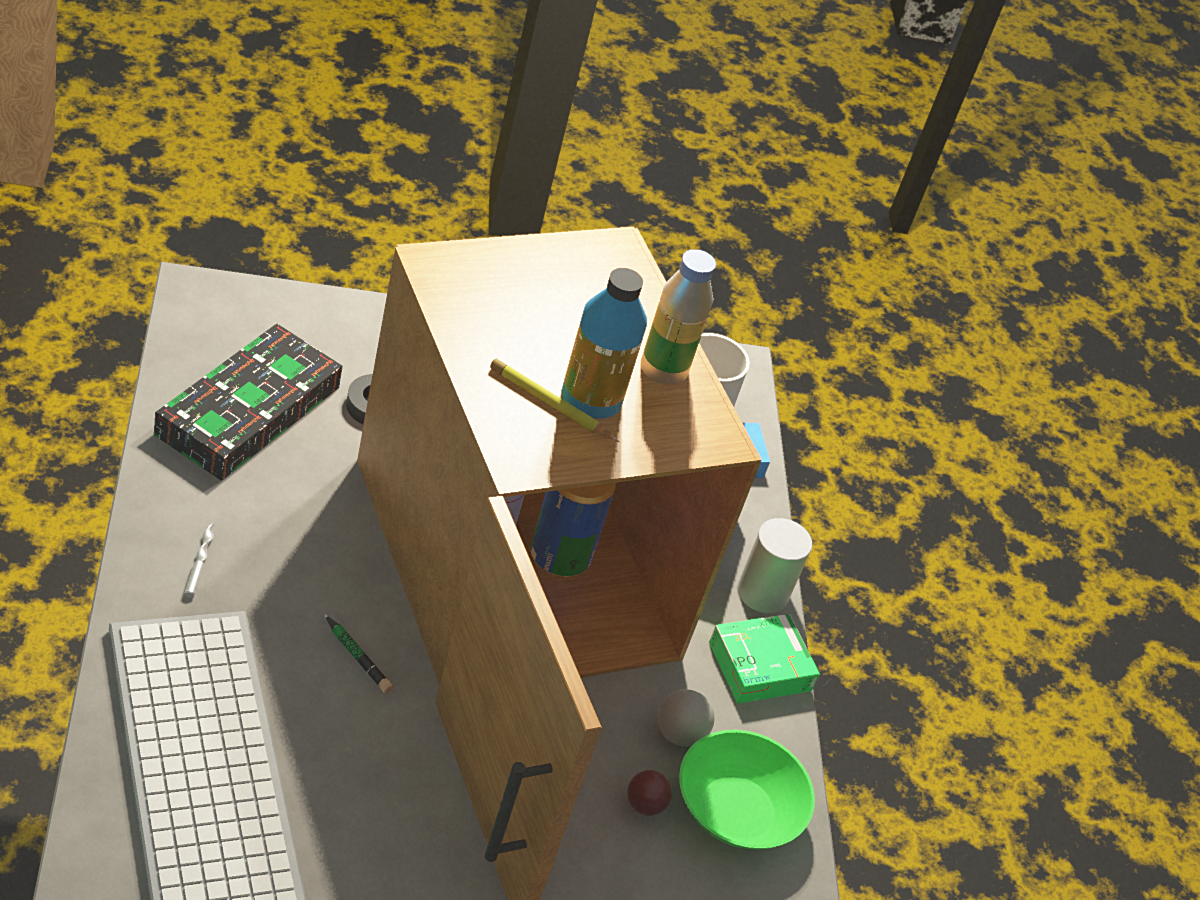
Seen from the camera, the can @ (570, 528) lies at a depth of 1.96 meters.
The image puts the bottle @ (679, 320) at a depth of 1.76 meters.
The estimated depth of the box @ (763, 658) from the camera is 1.97 meters.
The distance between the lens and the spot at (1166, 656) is 3.28 meters.
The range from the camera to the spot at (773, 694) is 1.97 meters.
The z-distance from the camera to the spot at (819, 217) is 3.91 meters.
